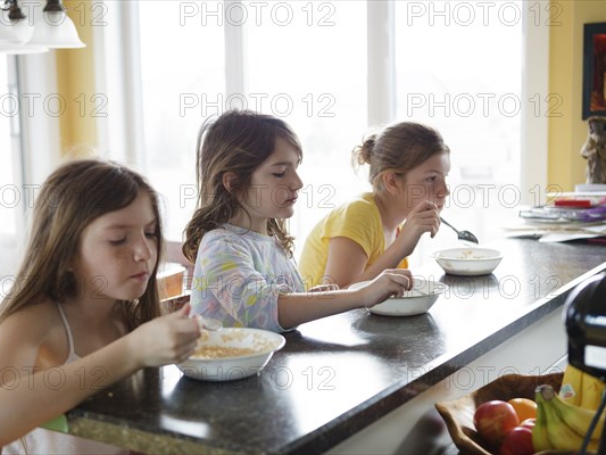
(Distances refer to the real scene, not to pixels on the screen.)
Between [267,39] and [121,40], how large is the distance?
1.02 meters

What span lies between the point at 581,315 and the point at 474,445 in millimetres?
416

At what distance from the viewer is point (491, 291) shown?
6.30ft

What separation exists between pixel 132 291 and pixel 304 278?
104cm

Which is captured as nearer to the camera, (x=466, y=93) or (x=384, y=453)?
(x=384, y=453)

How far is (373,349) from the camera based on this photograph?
1.42m

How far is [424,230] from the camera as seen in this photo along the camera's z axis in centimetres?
206

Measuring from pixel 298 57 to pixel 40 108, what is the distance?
5.52 feet

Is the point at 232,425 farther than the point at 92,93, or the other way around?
the point at 92,93

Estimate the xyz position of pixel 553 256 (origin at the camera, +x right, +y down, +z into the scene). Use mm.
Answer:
(713, 83, 2382)

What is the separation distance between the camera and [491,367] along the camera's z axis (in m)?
1.69

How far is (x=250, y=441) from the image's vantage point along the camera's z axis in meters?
1.01

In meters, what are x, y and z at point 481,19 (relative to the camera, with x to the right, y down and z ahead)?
(0.86, -1.00, 4.03)

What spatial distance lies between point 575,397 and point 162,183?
4015 millimetres

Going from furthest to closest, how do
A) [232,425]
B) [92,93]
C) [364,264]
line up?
[92,93] > [364,264] > [232,425]

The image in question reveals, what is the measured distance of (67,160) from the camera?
1573 millimetres

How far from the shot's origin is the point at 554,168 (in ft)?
12.1

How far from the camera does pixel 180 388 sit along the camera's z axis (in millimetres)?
1217

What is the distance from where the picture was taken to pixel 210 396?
1179 millimetres

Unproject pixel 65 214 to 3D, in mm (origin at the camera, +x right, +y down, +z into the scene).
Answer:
(-417, -23, 1453)

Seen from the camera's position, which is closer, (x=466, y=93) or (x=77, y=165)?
(x=77, y=165)

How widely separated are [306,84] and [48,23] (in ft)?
6.62

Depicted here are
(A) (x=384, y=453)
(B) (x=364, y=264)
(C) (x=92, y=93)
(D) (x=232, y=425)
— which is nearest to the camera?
(D) (x=232, y=425)
